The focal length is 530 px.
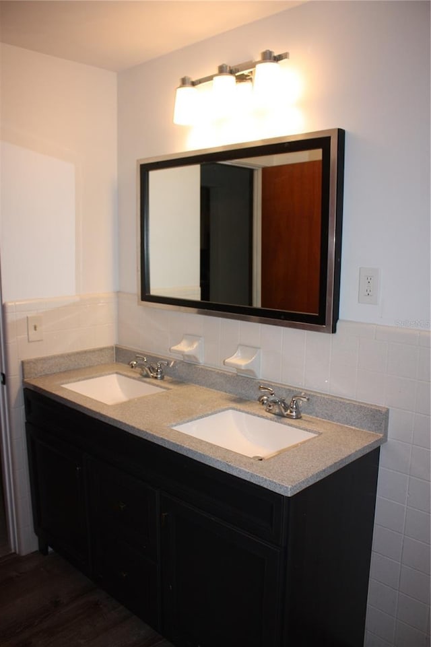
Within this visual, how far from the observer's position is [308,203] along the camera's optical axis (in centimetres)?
184

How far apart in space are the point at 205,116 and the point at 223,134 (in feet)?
0.40

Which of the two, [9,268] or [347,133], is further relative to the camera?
[9,268]

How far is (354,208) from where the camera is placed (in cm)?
176

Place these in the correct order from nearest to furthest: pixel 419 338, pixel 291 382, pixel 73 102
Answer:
pixel 419 338
pixel 291 382
pixel 73 102

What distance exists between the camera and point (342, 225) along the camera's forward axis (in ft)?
5.88

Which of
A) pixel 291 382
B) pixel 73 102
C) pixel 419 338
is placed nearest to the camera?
pixel 419 338

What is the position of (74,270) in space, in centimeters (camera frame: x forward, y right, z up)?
(255, -68, 25)

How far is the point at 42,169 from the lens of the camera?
237cm

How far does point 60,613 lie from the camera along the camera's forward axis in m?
2.11

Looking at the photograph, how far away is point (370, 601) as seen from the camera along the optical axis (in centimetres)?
183

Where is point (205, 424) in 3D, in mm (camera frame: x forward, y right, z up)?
(1957, -36, -373)

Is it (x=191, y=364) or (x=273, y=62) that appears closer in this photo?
(x=273, y=62)

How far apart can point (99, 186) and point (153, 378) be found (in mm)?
972

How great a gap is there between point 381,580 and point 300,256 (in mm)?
1143

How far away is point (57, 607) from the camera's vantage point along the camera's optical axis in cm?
215

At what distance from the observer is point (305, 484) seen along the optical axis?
1437mm

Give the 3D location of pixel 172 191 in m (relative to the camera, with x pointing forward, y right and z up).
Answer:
(2.36, -0.19, 0.59)

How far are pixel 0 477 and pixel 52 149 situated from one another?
1.91 m

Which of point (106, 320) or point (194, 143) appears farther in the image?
point (106, 320)

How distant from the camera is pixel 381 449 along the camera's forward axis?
1.76 metres

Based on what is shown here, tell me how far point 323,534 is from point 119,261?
169 cm

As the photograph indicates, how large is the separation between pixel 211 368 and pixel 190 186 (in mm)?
787
